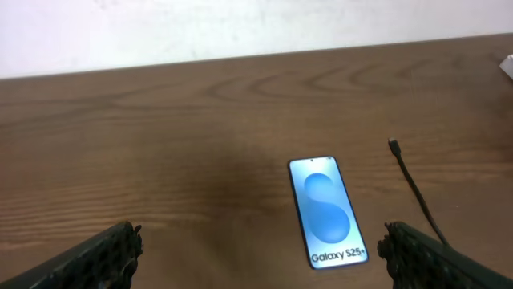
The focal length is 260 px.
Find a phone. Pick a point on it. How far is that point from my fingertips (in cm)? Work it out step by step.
Where the fingertips would meet: at (256, 237), depth ≈ 9.5 cm
Phone: at (332, 235), depth ≈ 34.1 cm
Forward = object depth - fingertip depth = 34.1 - 9.5 = 24.6 cm
Right of the fingertips ≈ 9.8 cm
Down from the fingertips ≈ 8.6 cm
Straight-line distance = √(forward² + right² + down²) = √(24.6² + 9.8² + 8.6²) = 27.8 cm
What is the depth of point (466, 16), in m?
0.58
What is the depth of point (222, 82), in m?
0.53
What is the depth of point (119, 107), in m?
0.48
